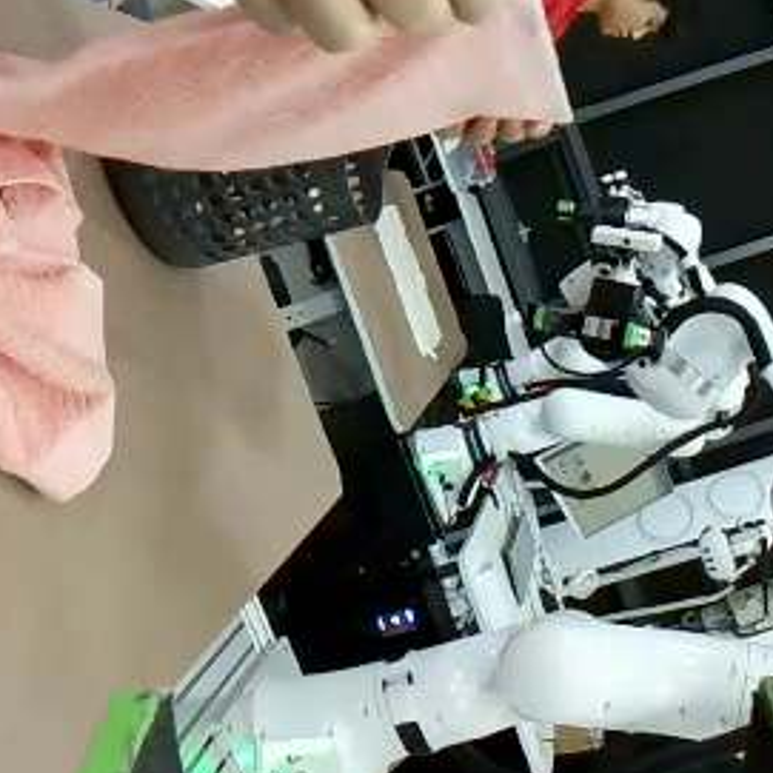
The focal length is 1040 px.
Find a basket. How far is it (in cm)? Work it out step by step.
Location: (192, 218)
Opposite edges: (125, 215), (379, 204)
Span in the image = √((379 − 125)² + (215 − 204)²) = 254 px
Physical span ≈ 23.1 cm
Depth = focal length × physical span / span in the image = 1040 × 23.1 / 254 = 94.6 cm
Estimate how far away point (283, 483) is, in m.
1.053
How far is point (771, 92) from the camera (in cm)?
394.9
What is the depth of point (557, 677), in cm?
98.8
